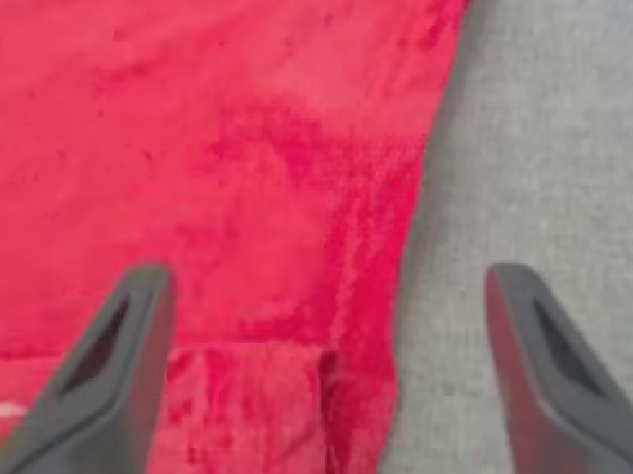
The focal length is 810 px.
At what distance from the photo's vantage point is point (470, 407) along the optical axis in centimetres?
17.4

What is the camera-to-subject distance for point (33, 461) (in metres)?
0.076

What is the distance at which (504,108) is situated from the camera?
21.3cm

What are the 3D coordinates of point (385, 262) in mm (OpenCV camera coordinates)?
(16, 5, 183)

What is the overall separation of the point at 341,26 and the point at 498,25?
0.049 m

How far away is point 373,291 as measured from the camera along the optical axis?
0.593ft

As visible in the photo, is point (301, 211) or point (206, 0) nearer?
point (301, 211)

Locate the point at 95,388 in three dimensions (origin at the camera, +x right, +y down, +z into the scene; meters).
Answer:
(-0.024, 0.016, 0.085)

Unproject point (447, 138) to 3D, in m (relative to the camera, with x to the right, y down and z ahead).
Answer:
(0.034, -0.026, 0.209)

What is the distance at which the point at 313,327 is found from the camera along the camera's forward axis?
0.585 feet

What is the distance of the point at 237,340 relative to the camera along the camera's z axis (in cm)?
17.9

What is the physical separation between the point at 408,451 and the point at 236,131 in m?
0.092

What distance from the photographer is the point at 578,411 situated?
0.082 meters

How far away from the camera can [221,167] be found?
8.07 inches

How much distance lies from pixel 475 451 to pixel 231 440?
52 mm

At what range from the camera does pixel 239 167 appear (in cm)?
20.4

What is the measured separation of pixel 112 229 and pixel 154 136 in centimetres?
3.0

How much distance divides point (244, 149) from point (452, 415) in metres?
0.084

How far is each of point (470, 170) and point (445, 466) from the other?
7.5 centimetres
